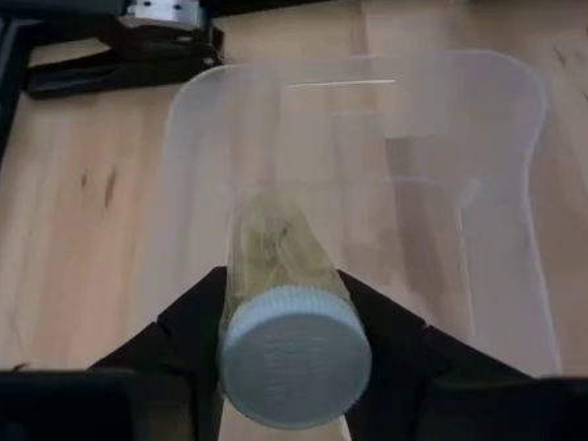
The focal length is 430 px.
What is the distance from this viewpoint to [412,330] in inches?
2.97

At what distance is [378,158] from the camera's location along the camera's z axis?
23.7cm

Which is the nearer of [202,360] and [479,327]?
[202,360]

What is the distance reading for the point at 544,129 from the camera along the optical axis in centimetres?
23.7

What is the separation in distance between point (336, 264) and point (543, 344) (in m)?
0.093

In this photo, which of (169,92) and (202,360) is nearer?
(202,360)

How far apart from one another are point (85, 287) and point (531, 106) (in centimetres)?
25.8

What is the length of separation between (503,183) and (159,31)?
0.198 meters

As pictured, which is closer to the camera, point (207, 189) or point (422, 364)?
point (422, 364)

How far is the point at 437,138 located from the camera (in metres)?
0.240

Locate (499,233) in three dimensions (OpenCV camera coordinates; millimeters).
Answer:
(97, 6, 216)

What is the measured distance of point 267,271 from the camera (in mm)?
81

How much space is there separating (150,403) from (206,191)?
203 millimetres

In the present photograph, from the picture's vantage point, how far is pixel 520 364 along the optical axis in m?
0.192

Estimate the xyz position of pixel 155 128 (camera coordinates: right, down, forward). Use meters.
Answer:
(-0.086, -0.057, 0.259)

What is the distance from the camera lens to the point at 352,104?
25.3 centimetres

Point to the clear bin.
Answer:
[482,148]

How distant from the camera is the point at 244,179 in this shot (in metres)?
0.238
